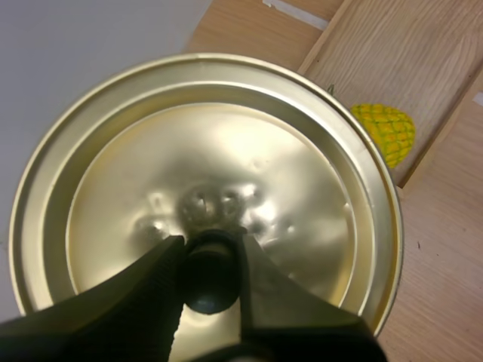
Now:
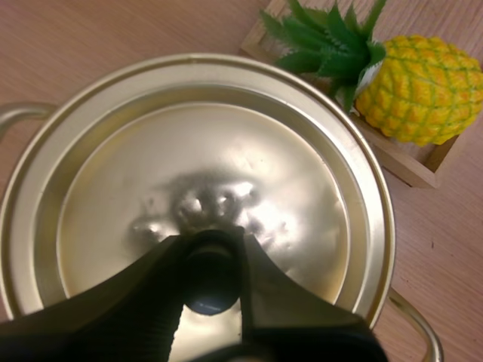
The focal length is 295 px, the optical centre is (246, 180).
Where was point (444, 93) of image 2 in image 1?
[376, 137]
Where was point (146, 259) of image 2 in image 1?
on the gripper
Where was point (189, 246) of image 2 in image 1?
on the gripper
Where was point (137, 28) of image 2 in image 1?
hidden
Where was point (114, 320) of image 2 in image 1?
on the gripper
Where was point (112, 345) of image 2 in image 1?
on the gripper
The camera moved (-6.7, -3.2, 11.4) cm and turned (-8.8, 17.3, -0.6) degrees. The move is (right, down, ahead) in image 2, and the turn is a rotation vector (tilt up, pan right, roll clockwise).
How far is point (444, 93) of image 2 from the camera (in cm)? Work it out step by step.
Same point in image 1: (376, 137)
Lens distortion: small
Without the rotation = (376, 137) rotated by (8.8, -17.3, 0.6) degrees = (283, 95)
Parallax in x = 283 - 444 = -161 px
Pixels from centre = 283 - 246 = 37 px
Depth = (focal length × move right - pixels from centre × move ahead) / parallax = (295 × (-6.7) - 37 × 11.4) / (-161) = (-1976.5 - 421.8) / (-161) = -2398.3 / (-161) = 14.9 cm
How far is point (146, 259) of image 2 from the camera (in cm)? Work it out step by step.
Same point in image 1: it moves with the camera, so can't triangulate
Depth ≈ 9.9 cm
